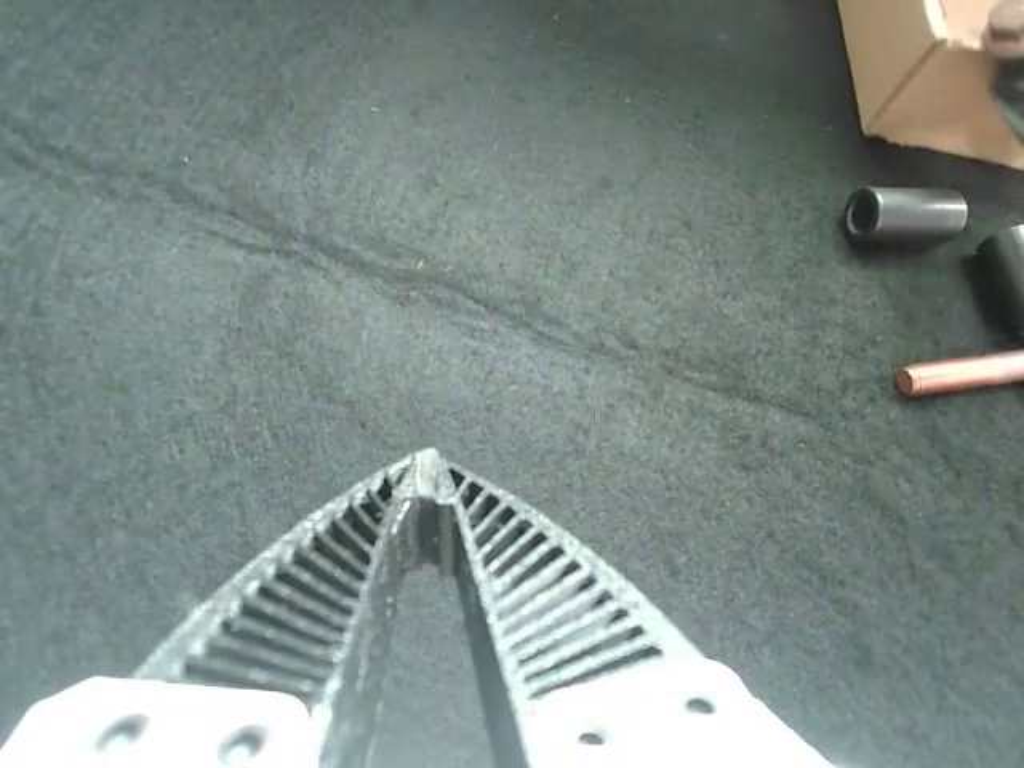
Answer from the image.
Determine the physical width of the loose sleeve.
about 1.8 centimeters
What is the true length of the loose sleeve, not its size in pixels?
about 3.6 centimeters
